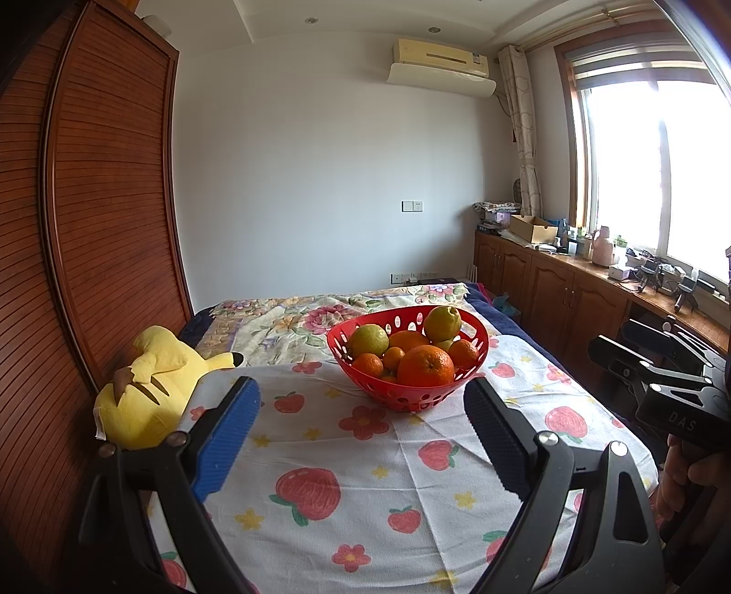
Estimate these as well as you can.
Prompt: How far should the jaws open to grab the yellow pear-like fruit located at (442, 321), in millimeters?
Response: Around 64 mm, I'd say.

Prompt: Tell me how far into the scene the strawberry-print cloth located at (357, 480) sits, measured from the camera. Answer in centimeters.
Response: I'd say 28.2 cm.

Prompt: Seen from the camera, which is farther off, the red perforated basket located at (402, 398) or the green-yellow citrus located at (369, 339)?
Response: The green-yellow citrus, I'd say.

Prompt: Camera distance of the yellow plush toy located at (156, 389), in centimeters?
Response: It's roughly 50.4 cm from the lens.

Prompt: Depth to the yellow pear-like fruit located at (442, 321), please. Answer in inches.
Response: Somewhere near 17.0 in.

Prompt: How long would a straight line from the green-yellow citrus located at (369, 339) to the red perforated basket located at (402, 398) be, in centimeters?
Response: Best guess: 11.6 cm.

